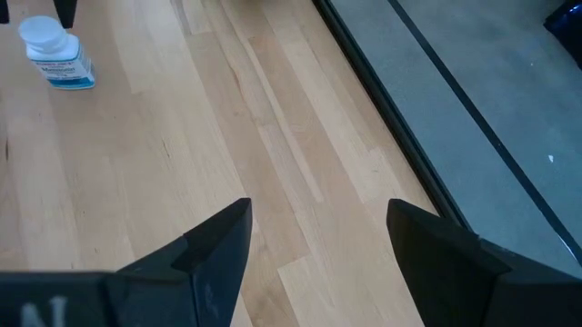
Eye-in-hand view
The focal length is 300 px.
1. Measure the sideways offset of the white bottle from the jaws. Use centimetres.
27.8 cm to the left
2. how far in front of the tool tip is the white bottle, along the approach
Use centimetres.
About 25.5 cm
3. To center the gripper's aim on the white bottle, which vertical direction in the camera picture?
Up
